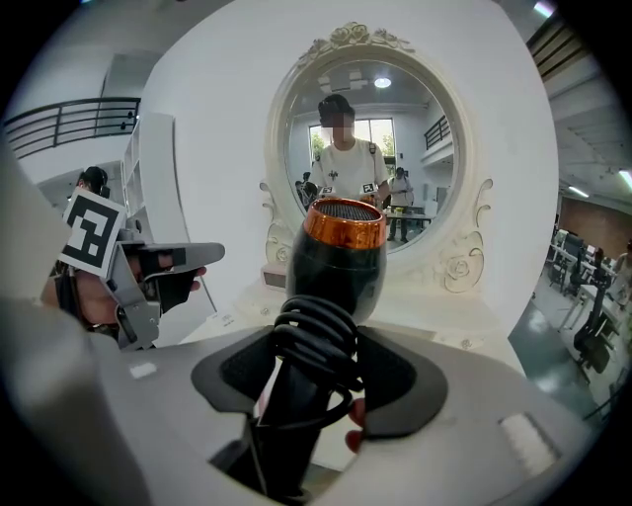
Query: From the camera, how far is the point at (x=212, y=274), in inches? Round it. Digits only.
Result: 36
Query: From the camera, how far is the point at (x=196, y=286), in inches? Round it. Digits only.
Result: 7
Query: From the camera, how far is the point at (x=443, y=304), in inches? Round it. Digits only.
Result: 13
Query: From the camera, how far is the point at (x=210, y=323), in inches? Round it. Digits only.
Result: 16
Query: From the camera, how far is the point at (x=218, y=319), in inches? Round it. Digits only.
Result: 17
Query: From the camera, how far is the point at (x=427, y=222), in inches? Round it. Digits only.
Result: 13
